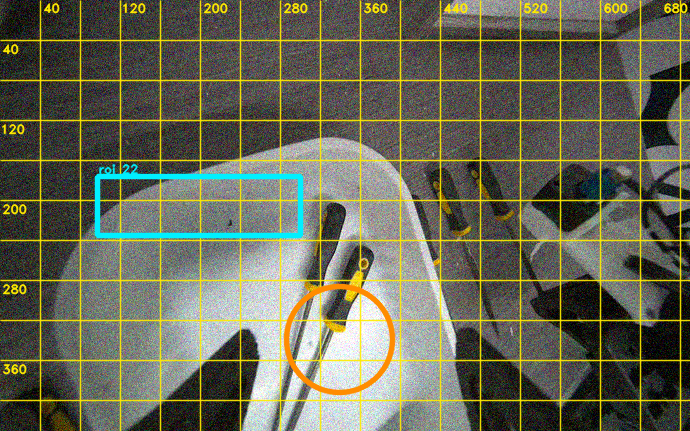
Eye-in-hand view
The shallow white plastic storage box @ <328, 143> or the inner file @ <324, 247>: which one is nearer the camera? the shallow white plastic storage box
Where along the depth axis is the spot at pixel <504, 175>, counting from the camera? 26 cm
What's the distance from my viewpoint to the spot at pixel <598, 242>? 15 cm
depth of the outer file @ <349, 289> 18 cm
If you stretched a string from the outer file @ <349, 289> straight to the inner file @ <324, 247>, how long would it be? 4 cm
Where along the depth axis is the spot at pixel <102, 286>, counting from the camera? 11 cm
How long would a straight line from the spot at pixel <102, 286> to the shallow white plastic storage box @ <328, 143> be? 12 cm
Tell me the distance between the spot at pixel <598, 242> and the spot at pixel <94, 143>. 32 cm
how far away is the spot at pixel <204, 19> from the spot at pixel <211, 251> 15 cm
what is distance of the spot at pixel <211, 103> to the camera 16 cm
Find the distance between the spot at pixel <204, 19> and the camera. 16 cm
